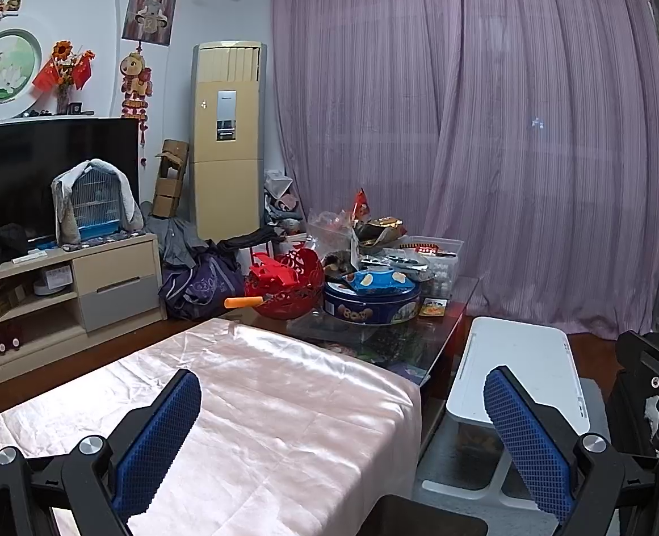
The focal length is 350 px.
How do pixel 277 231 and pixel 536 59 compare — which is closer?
pixel 536 59

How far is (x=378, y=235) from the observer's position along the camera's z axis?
98.1 centimetres

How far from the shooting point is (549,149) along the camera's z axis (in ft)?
4.767

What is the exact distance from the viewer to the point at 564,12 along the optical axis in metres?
1.189

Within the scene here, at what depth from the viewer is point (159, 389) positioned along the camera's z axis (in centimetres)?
53.5

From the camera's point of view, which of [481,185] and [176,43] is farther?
[176,43]

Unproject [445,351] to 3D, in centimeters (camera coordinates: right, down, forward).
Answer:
(35.3, 25.5, 100.4)

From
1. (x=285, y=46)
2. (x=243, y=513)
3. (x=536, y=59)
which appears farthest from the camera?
(x=285, y=46)

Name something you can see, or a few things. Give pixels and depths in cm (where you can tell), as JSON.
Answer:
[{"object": "white lap desk", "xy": [520, 372]}, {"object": "blue cookie tin", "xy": [373, 298], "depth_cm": 80.3}, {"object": "pink-covered table", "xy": [230, 418], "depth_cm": 47.7}, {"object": "glass coffee table", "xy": [410, 344]}]

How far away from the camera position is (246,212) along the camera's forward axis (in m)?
2.167

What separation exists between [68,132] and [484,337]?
2189 mm

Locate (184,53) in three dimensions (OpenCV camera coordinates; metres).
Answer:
(-1.070, -1.561, 2.042)

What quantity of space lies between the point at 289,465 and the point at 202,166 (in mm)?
1991

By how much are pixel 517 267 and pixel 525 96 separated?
35.97 inches

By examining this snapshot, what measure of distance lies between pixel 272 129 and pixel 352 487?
239.0 cm

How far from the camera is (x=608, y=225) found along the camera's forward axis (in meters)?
1.361

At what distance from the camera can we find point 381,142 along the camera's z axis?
6.440 feet

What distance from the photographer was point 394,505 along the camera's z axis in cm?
47.7
